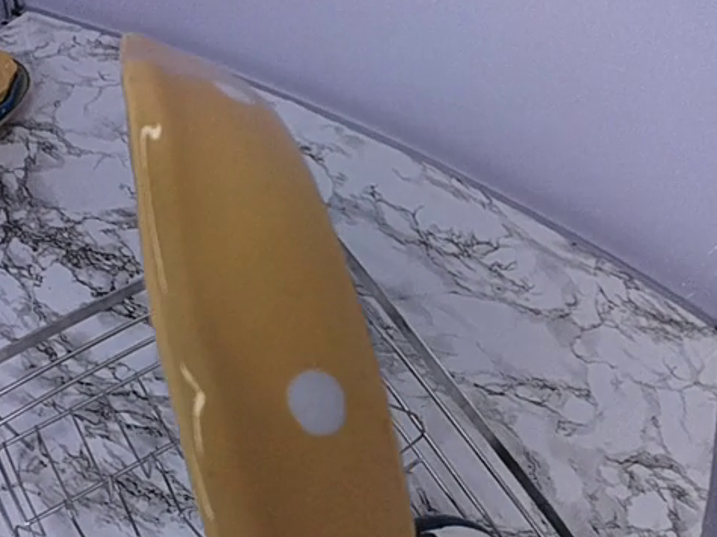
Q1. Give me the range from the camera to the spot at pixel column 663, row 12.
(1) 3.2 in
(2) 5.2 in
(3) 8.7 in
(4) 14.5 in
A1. 4

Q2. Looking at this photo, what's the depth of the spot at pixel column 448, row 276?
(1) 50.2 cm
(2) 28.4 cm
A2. 1

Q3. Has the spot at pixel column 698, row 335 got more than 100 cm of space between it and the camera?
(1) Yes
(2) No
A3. 2

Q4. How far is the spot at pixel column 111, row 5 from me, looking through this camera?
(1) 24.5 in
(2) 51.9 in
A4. 1

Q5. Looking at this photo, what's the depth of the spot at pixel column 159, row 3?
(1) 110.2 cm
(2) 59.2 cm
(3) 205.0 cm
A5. 2

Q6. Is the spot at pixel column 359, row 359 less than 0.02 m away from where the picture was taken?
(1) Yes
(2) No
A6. 2

